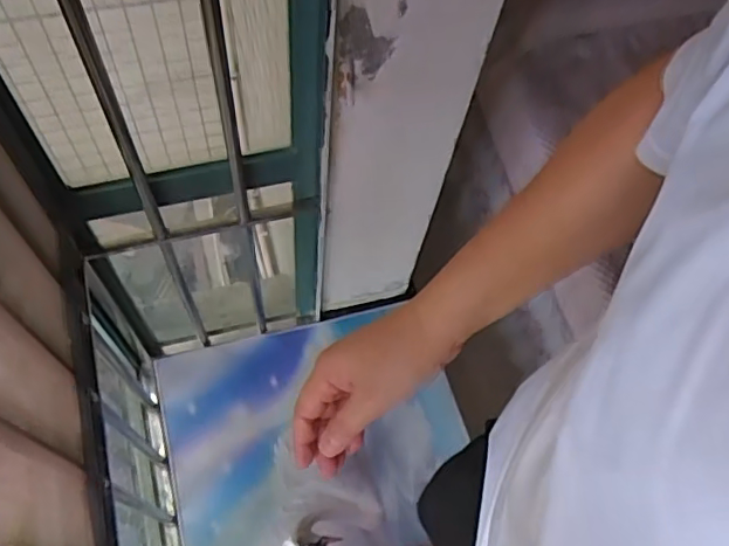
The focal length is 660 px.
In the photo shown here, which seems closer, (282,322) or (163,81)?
(282,322)

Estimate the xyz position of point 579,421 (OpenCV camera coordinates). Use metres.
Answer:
(0.094, 0.065, 0.288)

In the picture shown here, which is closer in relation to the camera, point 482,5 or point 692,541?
point 692,541

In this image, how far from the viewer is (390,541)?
1264 mm

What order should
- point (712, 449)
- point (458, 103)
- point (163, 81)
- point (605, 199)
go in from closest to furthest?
point (712, 449) < point (605, 199) < point (458, 103) < point (163, 81)

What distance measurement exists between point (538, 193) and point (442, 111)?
1.838 ft

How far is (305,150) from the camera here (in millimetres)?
945

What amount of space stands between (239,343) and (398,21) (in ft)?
2.780

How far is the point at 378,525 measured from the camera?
4.168ft

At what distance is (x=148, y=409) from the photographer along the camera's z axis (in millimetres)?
1313

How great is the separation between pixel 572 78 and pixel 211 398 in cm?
120.5

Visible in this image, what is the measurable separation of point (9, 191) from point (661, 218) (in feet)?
2.290

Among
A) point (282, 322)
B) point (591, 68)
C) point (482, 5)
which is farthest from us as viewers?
point (591, 68)

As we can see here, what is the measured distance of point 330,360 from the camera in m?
0.448

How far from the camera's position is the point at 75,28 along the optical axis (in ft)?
2.064

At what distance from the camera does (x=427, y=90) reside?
0.901 m

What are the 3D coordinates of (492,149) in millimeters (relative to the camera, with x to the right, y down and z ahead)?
(328, -319, 1707)

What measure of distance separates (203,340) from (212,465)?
0.873ft

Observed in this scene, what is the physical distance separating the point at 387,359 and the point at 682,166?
0.216 meters

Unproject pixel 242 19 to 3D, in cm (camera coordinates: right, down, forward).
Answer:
(-31.8, -66.3, 171.1)

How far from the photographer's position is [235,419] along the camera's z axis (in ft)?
4.509

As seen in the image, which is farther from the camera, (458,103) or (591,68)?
(591,68)

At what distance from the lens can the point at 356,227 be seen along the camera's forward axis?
1181mm
